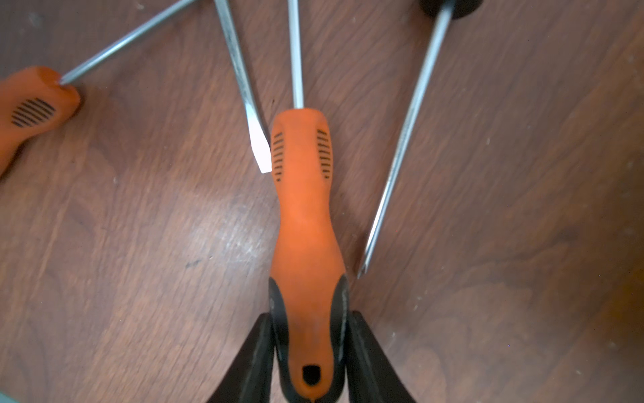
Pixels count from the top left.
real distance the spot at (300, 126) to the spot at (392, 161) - 4 cm.
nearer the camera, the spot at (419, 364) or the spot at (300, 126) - The spot at (300, 126).
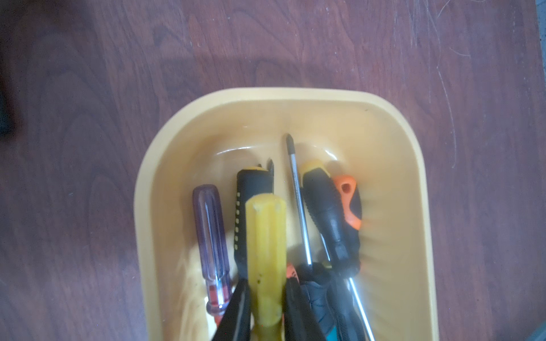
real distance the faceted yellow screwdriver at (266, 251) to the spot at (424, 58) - 27 cm.
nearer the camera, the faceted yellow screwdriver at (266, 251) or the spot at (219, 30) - The faceted yellow screwdriver at (266, 251).
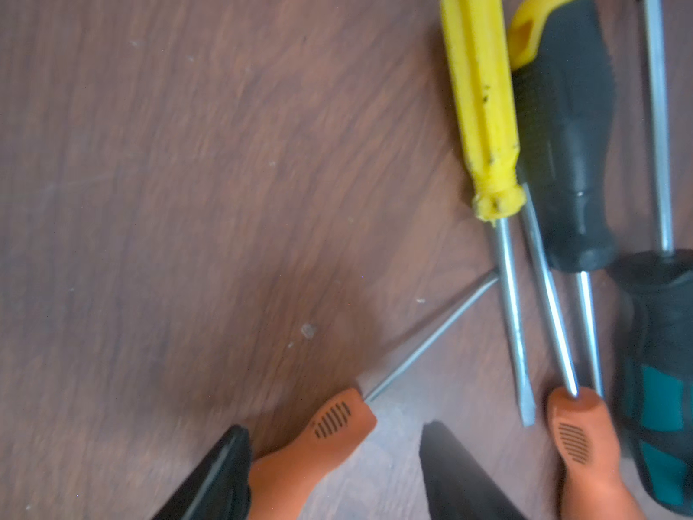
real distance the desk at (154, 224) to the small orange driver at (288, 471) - 9 cm.
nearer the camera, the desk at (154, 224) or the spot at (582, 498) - The desk at (154, 224).
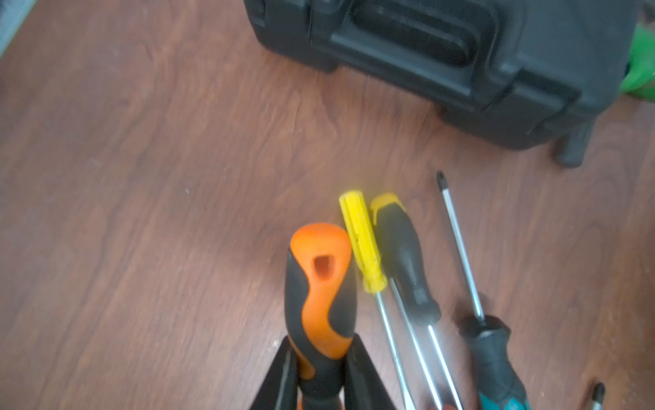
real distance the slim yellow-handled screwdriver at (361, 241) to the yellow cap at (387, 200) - 3 cm.
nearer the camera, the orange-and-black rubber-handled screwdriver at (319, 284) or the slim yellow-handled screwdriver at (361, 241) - The orange-and-black rubber-handled screwdriver.
